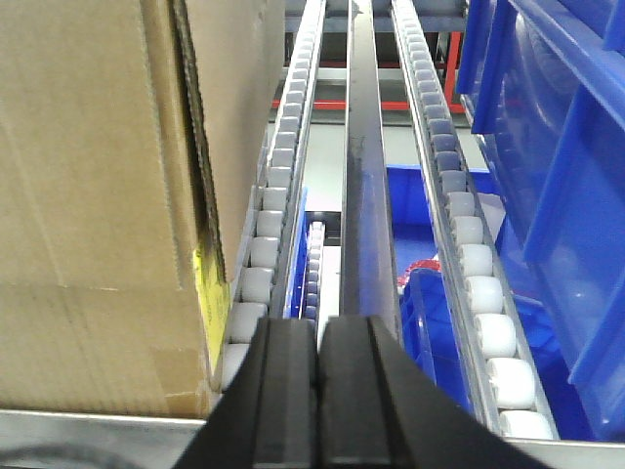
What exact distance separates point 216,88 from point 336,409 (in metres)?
0.143

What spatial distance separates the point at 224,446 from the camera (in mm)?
69

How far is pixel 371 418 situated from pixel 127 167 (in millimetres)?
125

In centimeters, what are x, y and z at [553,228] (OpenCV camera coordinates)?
(16.5, 0.8, 33.0)

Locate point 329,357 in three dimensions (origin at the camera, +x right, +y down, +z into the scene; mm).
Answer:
(4, 27, 92)

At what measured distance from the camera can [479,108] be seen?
19.71 inches

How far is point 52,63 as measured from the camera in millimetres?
146

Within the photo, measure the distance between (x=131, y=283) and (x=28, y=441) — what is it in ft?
0.433

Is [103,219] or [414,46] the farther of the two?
[414,46]

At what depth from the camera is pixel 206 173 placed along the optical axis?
190mm

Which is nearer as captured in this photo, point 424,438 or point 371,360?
point 424,438

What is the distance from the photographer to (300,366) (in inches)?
3.53

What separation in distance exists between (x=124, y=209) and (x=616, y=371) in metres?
0.249

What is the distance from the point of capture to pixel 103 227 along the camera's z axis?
0.591ft

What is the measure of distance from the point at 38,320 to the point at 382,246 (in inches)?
9.17

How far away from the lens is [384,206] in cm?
40.2

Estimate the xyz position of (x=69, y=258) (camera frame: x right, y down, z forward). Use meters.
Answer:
(-0.093, 0.017, 0.188)

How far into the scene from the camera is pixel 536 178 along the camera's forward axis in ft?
1.200

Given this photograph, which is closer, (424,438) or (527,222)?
(424,438)

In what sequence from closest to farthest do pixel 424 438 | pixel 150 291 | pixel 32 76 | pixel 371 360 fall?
pixel 424 438 → pixel 371 360 → pixel 32 76 → pixel 150 291

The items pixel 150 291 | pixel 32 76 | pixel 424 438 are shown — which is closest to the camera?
pixel 424 438

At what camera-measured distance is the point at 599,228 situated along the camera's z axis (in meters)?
0.270
